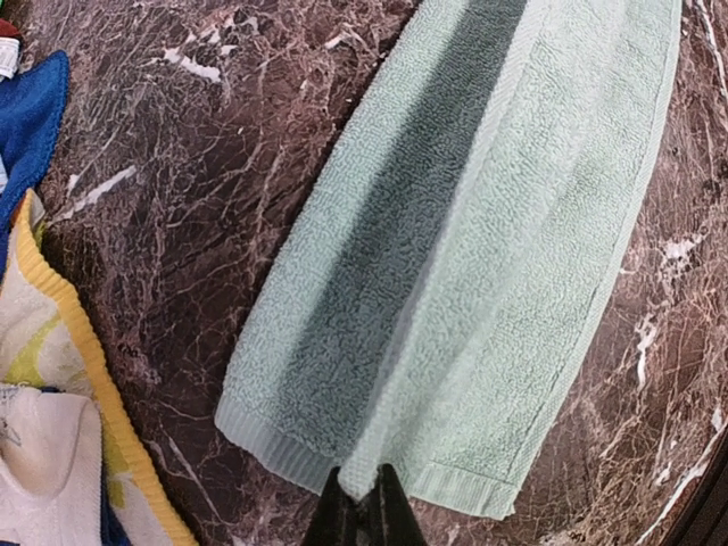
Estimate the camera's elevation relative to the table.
5.6 inches
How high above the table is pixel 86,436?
0.6 inches
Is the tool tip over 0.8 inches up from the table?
yes
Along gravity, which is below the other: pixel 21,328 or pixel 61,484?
pixel 21,328
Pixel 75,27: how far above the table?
0.0 inches
